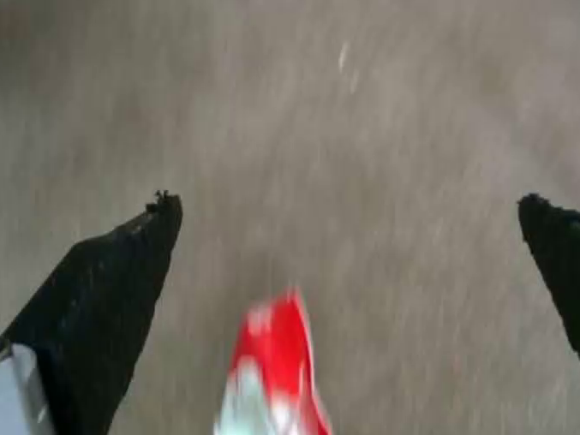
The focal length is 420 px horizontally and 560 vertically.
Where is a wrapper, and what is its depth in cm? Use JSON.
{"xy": [275, 408], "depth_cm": 25.7}
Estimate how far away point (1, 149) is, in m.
0.328
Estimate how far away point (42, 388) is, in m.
0.072
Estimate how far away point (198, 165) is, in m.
0.362
